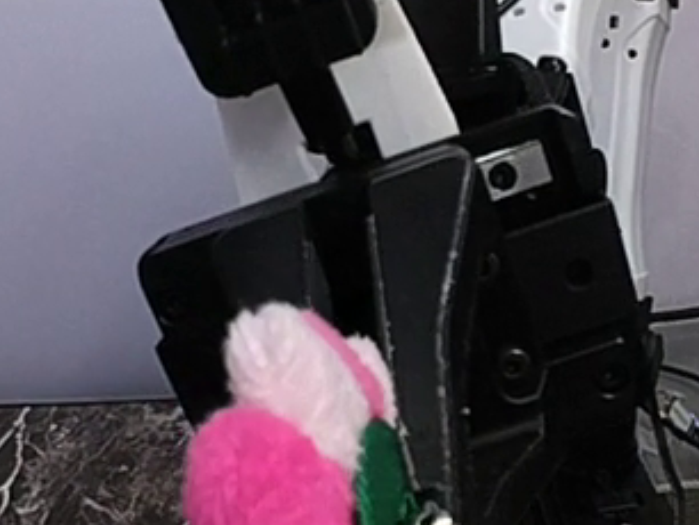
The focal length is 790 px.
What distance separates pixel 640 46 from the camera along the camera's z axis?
437 mm

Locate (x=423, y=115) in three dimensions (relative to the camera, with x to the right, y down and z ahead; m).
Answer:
(0.017, -0.033, 0.173)

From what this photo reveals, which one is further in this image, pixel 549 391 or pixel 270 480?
pixel 549 391

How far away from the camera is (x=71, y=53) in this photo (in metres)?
0.647

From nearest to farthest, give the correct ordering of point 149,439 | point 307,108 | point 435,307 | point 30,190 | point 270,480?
point 270,480, point 435,307, point 307,108, point 149,439, point 30,190

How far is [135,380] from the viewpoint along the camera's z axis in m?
0.776

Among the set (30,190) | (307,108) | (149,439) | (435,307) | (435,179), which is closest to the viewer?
(435,307)

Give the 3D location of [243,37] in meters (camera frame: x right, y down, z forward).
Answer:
(-0.020, -0.041, 0.139)

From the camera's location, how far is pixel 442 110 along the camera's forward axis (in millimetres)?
173

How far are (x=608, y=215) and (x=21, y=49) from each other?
0.626 metres

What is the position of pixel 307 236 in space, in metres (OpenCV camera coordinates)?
(-0.008, -0.005, 0.143)

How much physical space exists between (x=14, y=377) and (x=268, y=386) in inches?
31.39

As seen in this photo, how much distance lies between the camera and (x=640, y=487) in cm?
50.0

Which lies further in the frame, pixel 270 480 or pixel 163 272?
pixel 163 272

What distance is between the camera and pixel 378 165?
16.1 cm

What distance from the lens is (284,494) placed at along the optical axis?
0.062 metres

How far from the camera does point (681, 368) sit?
0.642 meters

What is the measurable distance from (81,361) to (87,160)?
21.3 centimetres

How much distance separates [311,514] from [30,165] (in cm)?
69.9

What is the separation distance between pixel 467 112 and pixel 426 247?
0.129 metres

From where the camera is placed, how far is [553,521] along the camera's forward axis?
1.618 feet

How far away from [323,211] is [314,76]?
0.027m

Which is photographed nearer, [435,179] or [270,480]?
[270,480]
